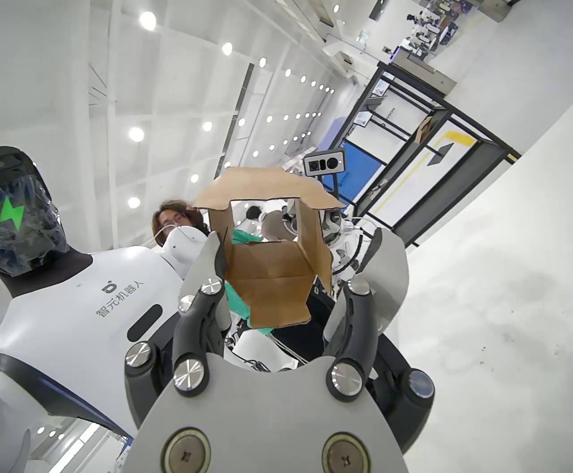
**Question:** Is the point at (x=258, y=407) farther from the camera than the point at (x=179, y=77), or is it the other way around? Tell me briefly.
**Answer:** The point at (x=179, y=77) is more distant.

**Question:** From the point at (x=411, y=269), how far is the point at (x=199, y=72)? Tell me briefly.
**Answer:** approx 4.51 m

**Question:** Find the distance between the point at (x=269, y=13) and the point at (x=179, y=6). Tell me briefly.
**Answer:** About 1.99 m apart.

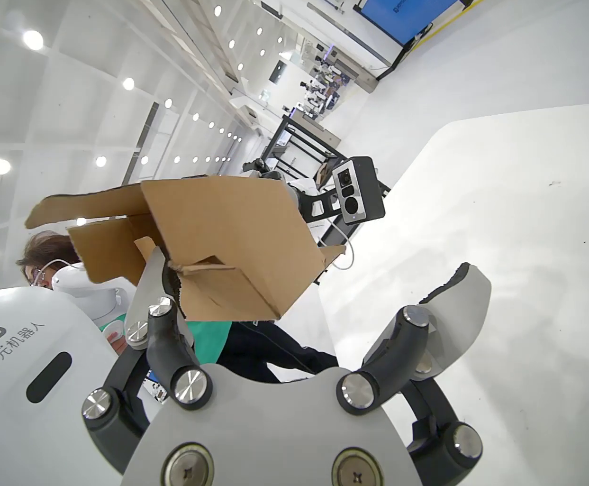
**Question:** Is the point at (x=447, y=362) farther from the camera than the point at (x=41, y=407), or is it the other way around? Tell me briefly.
**Answer:** The point at (x=41, y=407) is more distant.

**Question:** From the point at (x=88, y=246), how far is the point at (x=55, y=10)? Tell me briefly.
**Answer:** approx 4.29 m

**Question:** Find the distance between the point at (x=358, y=127) and the point at (x=41, y=407). Tell me briefly.
**Answer:** About 4.32 m apart.

